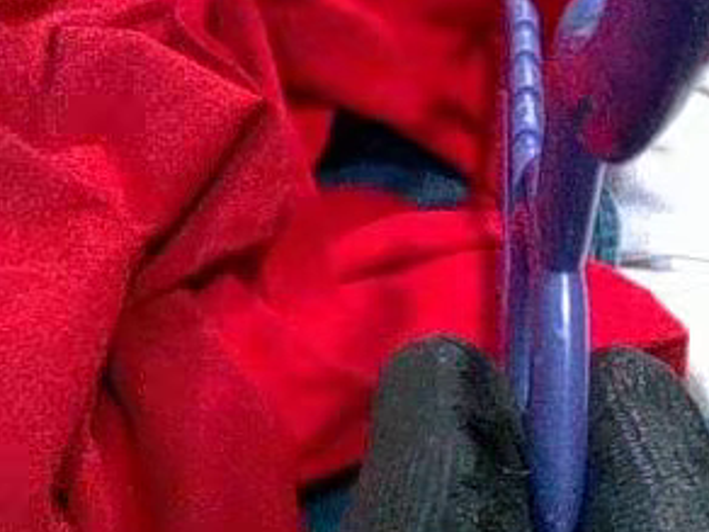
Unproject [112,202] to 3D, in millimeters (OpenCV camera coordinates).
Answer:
(-45, -12, 191)

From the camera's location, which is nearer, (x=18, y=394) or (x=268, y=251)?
(x=18, y=394)

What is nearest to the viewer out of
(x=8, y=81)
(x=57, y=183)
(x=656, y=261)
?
(x=57, y=183)

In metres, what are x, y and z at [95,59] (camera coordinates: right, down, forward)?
(-0.055, -0.044, 0.220)

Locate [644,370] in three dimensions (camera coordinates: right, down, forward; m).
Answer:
(0.025, 0.009, 0.082)

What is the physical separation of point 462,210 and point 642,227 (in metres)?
0.084

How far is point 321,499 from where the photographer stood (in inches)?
7.18

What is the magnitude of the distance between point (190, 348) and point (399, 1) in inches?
4.62

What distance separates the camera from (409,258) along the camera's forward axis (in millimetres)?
224

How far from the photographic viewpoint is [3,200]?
0.192 meters

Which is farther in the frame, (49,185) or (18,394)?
(49,185)

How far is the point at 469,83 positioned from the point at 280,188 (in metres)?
0.079

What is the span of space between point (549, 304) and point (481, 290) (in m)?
0.143

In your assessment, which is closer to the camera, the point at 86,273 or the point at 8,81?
the point at 86,273

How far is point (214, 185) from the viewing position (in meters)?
0.200

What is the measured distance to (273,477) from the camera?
6.91 inches

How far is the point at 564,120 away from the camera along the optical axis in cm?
6.8

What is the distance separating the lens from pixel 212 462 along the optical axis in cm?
17.2

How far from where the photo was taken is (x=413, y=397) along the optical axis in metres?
0.077

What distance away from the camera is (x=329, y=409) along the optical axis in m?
0.185

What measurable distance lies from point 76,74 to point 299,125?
52 millimetres

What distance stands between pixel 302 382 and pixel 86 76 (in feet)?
0.275

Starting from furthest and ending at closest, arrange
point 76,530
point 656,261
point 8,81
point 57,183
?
point 656,261 → point 8,81 → point 57,183 → point 76,530
